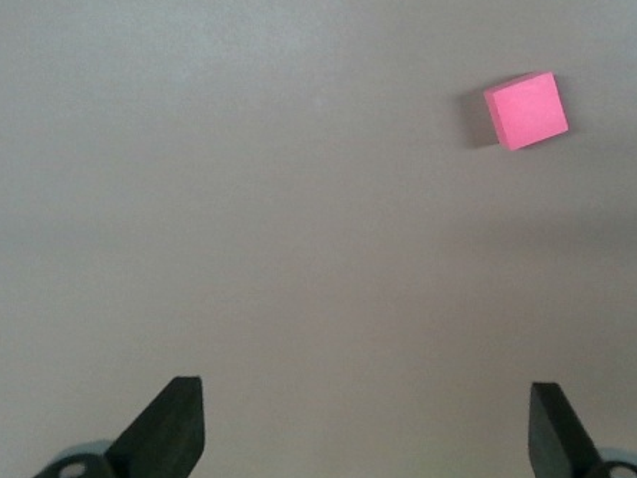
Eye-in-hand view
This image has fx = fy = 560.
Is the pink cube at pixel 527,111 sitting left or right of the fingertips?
In the photo, the pink cube at pixel 527,111 is found to the right of the gripper.
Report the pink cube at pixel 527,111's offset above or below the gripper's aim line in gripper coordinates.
The gripper's vertical error to the pink cube at pixel 527,111, expressed in its own frame, is 11.7 centimeters up.
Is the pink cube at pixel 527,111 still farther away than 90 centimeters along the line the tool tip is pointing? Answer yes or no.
no
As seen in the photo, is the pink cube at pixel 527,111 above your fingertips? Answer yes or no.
Yes.
